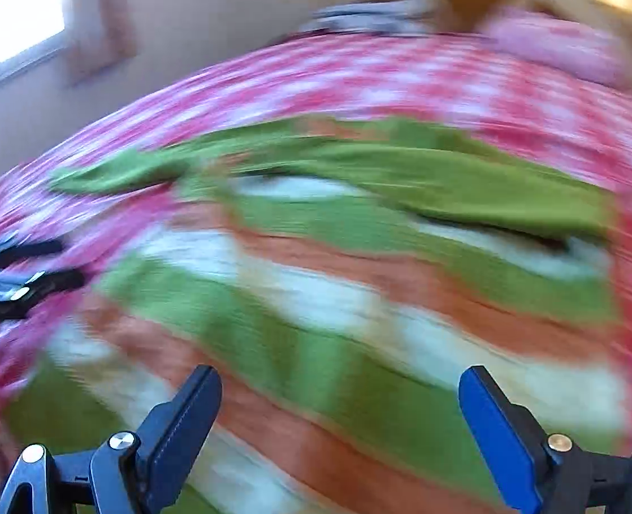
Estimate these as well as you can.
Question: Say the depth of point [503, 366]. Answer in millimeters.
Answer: about 159 mm

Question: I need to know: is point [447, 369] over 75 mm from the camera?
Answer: yes

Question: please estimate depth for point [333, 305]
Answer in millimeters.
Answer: about 197 mm

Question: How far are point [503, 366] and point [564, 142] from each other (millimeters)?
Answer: about 426 mm

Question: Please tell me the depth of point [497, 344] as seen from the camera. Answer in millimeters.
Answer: about 170 mm

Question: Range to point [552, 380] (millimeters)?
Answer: about 147 mm

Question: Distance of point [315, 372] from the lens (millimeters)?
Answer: about 169 mm

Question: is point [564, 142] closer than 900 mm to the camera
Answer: yes

